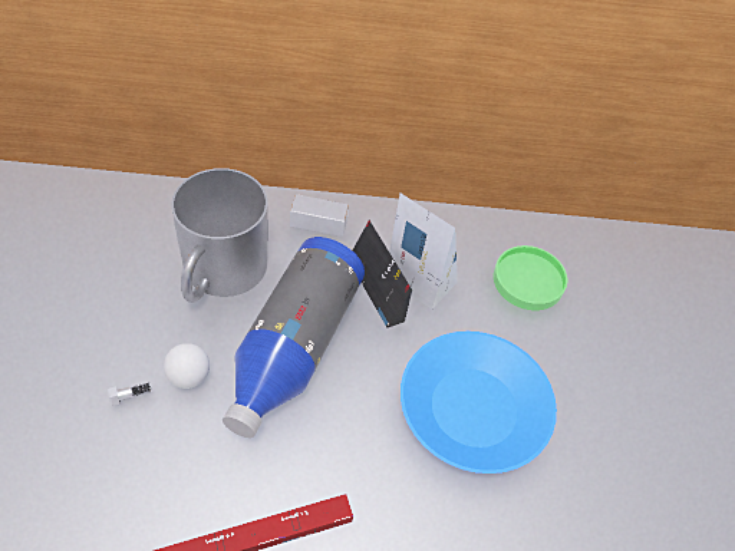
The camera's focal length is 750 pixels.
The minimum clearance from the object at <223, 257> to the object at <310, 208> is 39 millimetres.
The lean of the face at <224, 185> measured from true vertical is 0°.
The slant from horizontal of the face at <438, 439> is 32°.
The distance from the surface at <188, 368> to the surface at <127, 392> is 60 millimetres.
